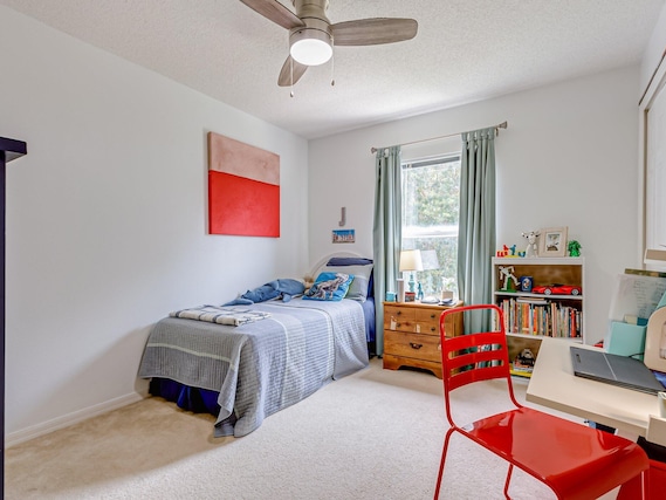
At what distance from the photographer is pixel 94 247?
8.49 ft

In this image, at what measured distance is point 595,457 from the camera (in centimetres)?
116

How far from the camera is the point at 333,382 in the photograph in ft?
10.3

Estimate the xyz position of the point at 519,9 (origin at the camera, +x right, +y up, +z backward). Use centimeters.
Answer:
(111, 143, -214)

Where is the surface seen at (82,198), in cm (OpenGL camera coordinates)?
(-174, 36, -253)

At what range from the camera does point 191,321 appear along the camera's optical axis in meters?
2.80

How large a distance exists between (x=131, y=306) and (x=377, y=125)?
3.05 meters

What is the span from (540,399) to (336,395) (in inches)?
80.9

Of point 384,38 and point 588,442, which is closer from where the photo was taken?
point 588,442

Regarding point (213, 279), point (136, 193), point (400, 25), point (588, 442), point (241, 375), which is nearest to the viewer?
point (588, 442)

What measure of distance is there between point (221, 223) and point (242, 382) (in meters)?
1.66

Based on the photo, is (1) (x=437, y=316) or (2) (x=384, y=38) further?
(1) (x=437, y=316)

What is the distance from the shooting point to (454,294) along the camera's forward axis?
3574 millimetres

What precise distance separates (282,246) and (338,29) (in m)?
2.68

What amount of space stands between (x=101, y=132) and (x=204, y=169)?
0.89 metres

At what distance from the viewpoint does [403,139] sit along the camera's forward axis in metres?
3.92

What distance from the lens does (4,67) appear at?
85.8 inches

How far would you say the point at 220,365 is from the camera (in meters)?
2.44

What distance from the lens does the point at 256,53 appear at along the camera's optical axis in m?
2.61

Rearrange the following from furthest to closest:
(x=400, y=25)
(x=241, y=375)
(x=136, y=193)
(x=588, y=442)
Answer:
(x=136, y=193)
(x=241, y=375)
(x=400, y=25)
(x=588, y=442)

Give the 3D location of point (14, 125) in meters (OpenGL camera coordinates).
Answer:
(-1.93, 0.75, -2.22)

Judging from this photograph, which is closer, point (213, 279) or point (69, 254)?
point (69, 254)

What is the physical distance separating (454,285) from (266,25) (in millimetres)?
2833
